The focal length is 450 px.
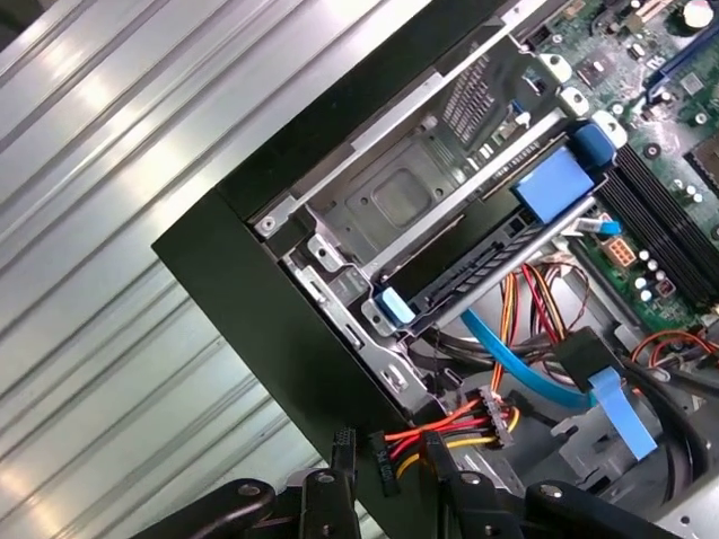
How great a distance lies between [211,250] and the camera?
175mm

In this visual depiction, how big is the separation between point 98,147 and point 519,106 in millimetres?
321

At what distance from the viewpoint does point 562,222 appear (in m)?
0.194

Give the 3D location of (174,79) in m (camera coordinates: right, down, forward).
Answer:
(-0.147, -0.151, 0.354)

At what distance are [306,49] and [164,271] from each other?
20.9cm

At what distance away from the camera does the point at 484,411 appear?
0.173 meters

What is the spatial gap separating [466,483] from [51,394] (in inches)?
14.99

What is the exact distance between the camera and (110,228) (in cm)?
35.8

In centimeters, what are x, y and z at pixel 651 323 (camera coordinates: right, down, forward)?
(21.0, 3.9, 31.8)

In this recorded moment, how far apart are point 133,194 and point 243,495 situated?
32.2cm

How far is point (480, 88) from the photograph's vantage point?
0.238m

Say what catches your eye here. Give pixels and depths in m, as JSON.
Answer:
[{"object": "black power connector", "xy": [383, 464], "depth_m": 0.162}, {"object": "disk", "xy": [494, 253], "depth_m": 0.191}, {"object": "metal drive cage", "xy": [394, 201], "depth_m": 0.341}]

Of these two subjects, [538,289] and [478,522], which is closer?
[478,522]

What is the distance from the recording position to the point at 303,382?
0.572 ft

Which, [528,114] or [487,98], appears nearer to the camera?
[528,114]

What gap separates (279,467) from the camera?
35.1cm

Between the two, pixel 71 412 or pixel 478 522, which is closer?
pixel 478 522

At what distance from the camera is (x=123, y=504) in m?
0.357
